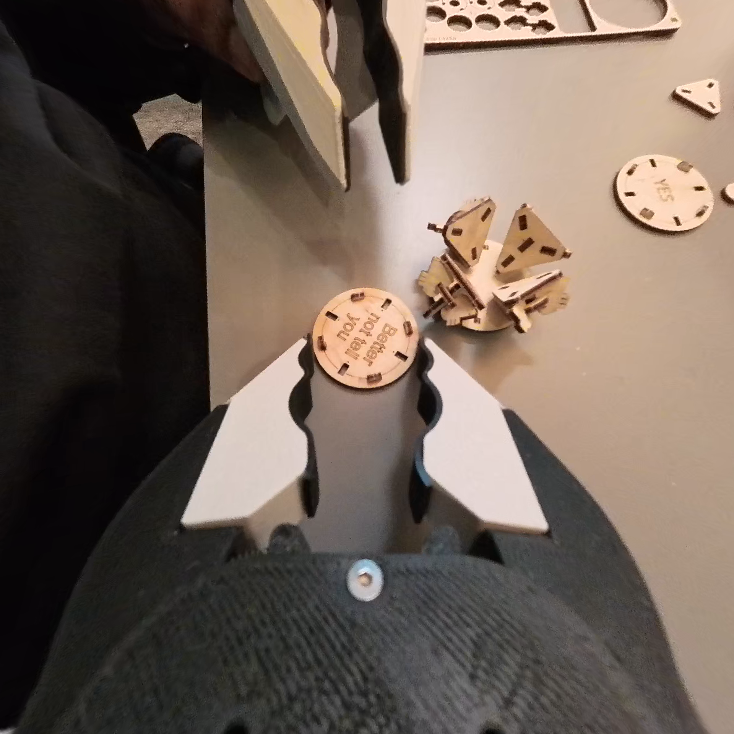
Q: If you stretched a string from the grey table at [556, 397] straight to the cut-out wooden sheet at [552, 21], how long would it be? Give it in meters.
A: I get 0.262 meters.
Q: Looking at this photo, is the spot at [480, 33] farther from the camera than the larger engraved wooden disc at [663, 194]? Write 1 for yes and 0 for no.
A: 1
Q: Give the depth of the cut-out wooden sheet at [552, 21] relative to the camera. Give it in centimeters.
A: Around 21.2 centimeters.
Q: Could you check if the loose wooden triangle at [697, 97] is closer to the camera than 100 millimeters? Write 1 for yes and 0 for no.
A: 0
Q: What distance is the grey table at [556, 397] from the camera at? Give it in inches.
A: About 5.9 inches from the camera.
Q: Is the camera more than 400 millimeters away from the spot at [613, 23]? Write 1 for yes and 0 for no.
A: 0
